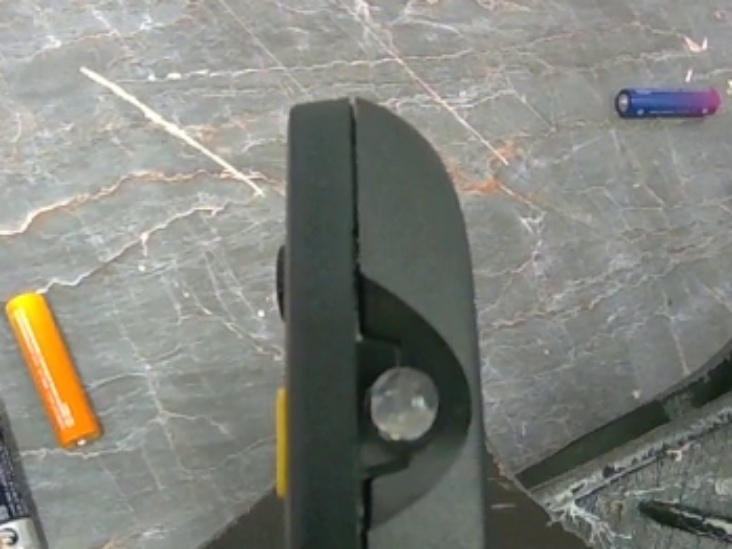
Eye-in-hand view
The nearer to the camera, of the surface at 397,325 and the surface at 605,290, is the surface at 397,325.
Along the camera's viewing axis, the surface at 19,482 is 8in out.
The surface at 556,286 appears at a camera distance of 11in.
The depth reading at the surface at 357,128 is 3in.
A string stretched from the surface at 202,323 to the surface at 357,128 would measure 7in.
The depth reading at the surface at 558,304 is 11in.
